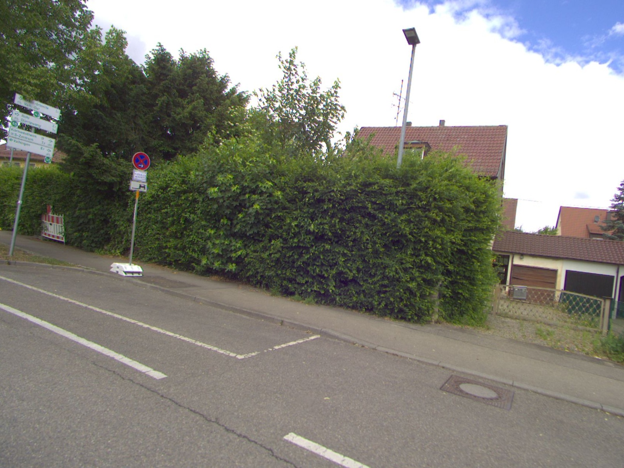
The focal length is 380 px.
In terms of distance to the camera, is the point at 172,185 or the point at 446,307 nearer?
the point at 446,307

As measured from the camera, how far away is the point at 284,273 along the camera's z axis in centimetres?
936

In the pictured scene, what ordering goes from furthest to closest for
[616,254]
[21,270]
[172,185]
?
[616,254]
[172,185]
[21,270]

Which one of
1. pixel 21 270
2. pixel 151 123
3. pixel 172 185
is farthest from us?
pixel 151 123

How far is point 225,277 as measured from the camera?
1112 cm

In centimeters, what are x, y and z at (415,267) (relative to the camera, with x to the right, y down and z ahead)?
(220, 68, 803)

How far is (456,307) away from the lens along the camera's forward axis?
29.3 feet

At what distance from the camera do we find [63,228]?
14740mm

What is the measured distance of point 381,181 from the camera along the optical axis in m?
8.15

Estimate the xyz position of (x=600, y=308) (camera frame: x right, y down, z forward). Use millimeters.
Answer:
(9582, 2371, 12075)

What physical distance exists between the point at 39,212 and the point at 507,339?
54.7 ft

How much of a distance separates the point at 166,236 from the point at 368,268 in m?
6.80

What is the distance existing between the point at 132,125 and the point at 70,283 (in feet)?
22.6

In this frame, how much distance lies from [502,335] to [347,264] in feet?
11.9

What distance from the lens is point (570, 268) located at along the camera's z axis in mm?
21554

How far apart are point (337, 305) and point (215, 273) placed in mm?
4268

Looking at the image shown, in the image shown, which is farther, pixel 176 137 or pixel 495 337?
pixel 176 137

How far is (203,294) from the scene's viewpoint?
8423 mm

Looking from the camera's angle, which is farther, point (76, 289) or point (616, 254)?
point (616, 254)

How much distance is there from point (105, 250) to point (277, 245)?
8.13 metres

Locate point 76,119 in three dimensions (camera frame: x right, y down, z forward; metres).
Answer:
(-7.90, -3.68, 13.65)

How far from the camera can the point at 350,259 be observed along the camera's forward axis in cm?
863

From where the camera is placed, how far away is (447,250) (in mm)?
8242
